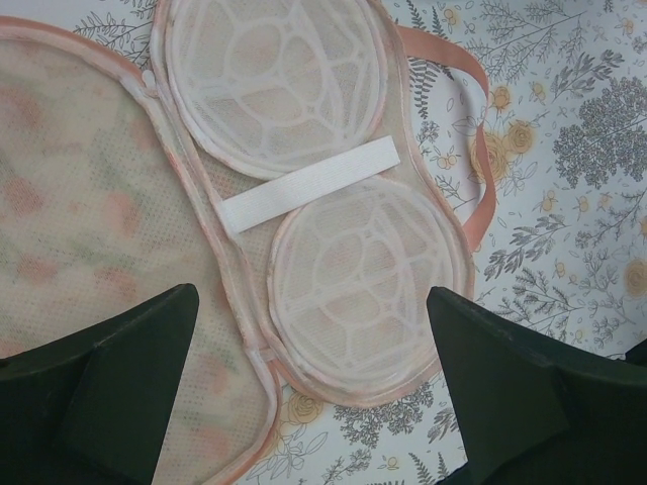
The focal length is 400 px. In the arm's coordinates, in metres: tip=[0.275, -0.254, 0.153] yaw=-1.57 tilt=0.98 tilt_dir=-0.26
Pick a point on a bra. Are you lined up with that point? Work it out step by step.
Bra: pixel (250, 169)
Spot straight below the gripper: (251, 282)
Offset right in the image: about -0.003 m
Offset up in the image: about 0.072 m
Image right, in the arm's axes = (cos(yaw), sin(yaw)) = (cos(-1.57), sin(-1.57)) = (0.001, -1.000)
Image up, in the arm's axes = (-sin(yaw), cos(yaw)) = (1.000, 0.001)
Move = offset right * image right + offset up * image up = -0.003 * (0.001, -1.000) + 0.072 * (1.000, 0.001) = (0.072, 0.003) m
New position = tip + move = (0.275, -0.254) + (0.072, 0.003) = (0.347, -0.251) m
Distance to move = sqrt(0.072^2 + 0.003^2) = 0.072 m
Lined up (within 0.02 m)? 0.072 >= 0.02, so no
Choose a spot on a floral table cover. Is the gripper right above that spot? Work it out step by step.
Floral table cover: pixel (560, 257)
Spot straight below the gripper: (251, 282)
Offset right in the image: about 0.292 m
Offset up in the image: about 0.019 m
Image right, in the arm's axes = (cos(yaw), sin(yaw)) = (cos(-1.57), sin(-1.57)) = (0.001, -1.000)
Image up, in the arm's axes = (-sin(yaw), cos(yaw)) = (1.000, 0.001)
Move = offset right * image right + offset up * image up = 0.292 * (0.001, -1.000) + 0.019 * (1.000, 0.001) = (0.019, -0.292) m
New position = tip + move = (0.275, -0.254) + (0.019, -0.292) = (0.294, -0.546) m
Distance to move = sqrt(0.019^2 + (-0.292)^2) = 0.293 m
Lined up (within 0.02 m)? 0.293 >= 0.02, so no
